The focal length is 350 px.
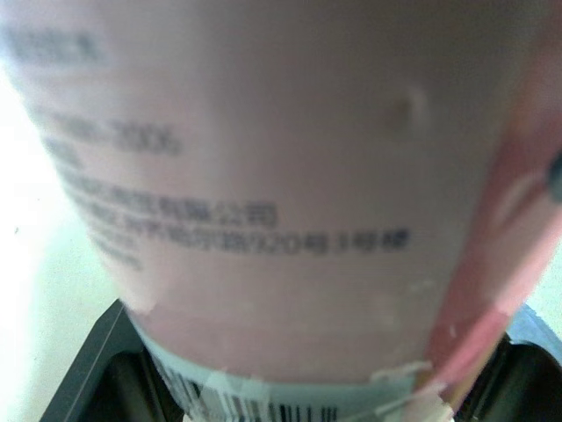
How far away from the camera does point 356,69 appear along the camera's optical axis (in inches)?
1.54

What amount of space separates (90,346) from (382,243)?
5.4cm

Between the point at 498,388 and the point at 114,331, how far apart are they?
0.073m

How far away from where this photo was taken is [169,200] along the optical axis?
0.049 meters

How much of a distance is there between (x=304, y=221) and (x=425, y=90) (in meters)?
0.022

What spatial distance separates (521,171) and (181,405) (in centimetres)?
7.2

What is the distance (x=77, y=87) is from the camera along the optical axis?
48 millimetres

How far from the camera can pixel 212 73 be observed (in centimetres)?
4.0

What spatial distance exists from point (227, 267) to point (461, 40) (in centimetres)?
4.2

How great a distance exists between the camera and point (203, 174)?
4.6cm

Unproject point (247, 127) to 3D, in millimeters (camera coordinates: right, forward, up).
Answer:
(-4, 42, 10)

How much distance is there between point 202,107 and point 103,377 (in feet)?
0.159

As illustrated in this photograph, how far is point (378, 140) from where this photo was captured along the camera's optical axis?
0.140ft

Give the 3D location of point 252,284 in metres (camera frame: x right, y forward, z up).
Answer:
(-0.004, 0.052, -0.011)

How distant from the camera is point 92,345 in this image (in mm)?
62

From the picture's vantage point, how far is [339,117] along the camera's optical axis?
0.041m

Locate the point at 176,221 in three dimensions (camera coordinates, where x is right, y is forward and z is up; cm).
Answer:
(-1.5, 5.0, -0.2)

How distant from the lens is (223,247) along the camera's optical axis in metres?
0.050
